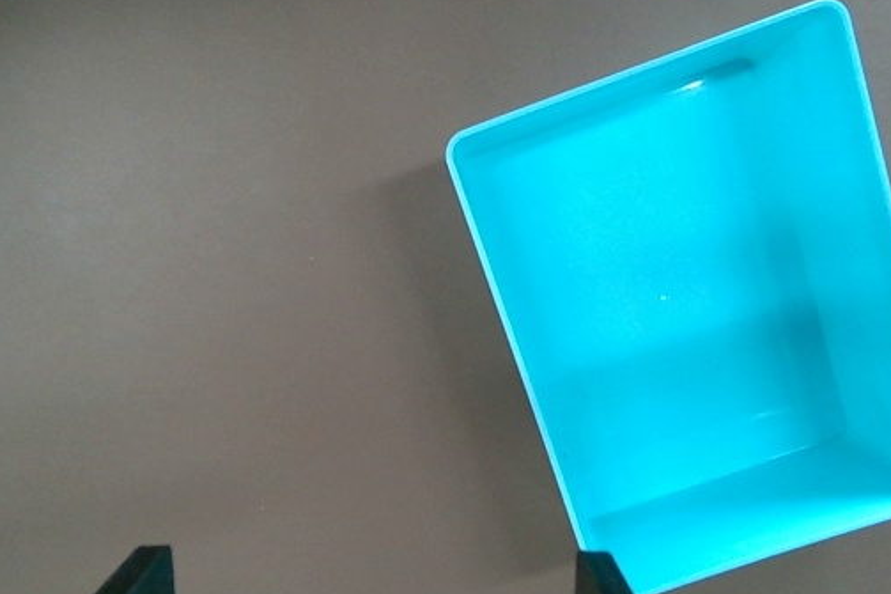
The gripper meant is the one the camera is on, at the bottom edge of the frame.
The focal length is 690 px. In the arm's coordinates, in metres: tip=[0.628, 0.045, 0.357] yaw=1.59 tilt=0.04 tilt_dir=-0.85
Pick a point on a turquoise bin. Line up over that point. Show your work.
Turquoise bin: pixel (682, 220)
Where the gripper would land: (421, 328)
Offset right in the picture ≈ 0.194 m
Offset up in the picture ≈ 0.078 m
Picture right, in the arm's axes = (cos(yaw), sin(yaw)) = (cos(1.59), sin(1.59)) = (-0.019, 1.000)
Picture up, in the arm's axes = (-sin(yaw), cos(yaw)) = (-1.000, -0.019)
Move = offset right × picture right + offset up × picture up = 0.194 × (-0.019, 1.000) + 0.078 × (-1.000, -0.019) = (-0.082, 0.193) m
Target = tip + move = (0.628, 0.045) + (-0.082, 0.193) = (0.546, 0.238) m
Length of the move = √((-0.082)² + 0.193²) = 0.210 m
Lined up already (within 0.02 m)? 0.210 ≥ 0.02, so no
